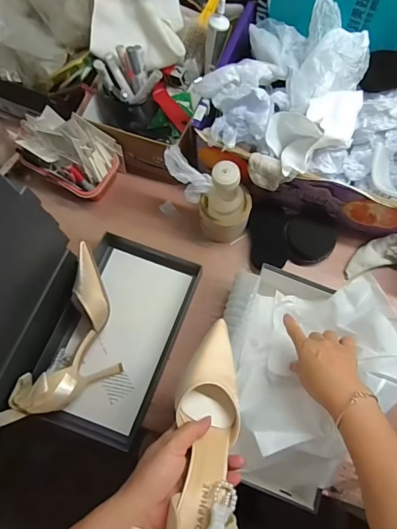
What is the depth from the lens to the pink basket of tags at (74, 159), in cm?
67.1
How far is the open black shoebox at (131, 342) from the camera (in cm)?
62.6
